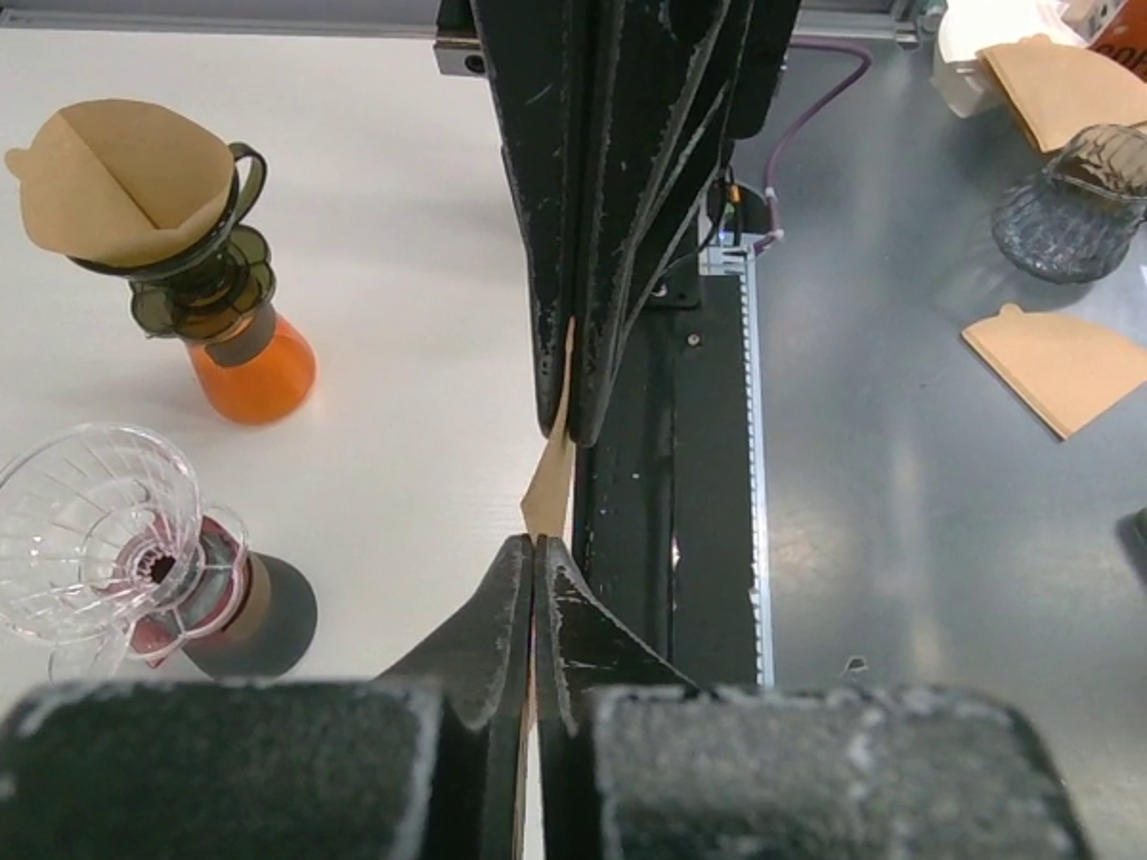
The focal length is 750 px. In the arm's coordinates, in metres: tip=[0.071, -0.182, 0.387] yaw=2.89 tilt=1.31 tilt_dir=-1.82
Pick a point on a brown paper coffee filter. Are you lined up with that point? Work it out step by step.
Brown paper coffee filter: pixel (125, 180)
Spot straight below the gripper: (545, 729)
Offset right in the picture ~ -0.243 m
Offset up in the picture ~ 0.288 m
Picture right, in the arm's axes = (cos(yaw), sin(yaw)) = (cos(2.89), sin(2.89)) = (-0.969, 0.249)
Picture up, in the arm's axes = (-sin(yaw), cos(yaw)) = (-0.249, -0.969)
Move = offset right * picture right + offset up * picture up = -0.243 * (-0.969, 0.249) + 0.288 * (-0.249, -0.969) = (0.164, -0.340) m
Goal = tip + move = (0.071, -0.182) + (0.164, -0.340) = (0.235, -0.522) m
Length of the move = sqrt(0.164**2 + (-0.340)**2) = 0.377 m
Lined up (within 0.02 m)? 0.377 >= 0.02, so no
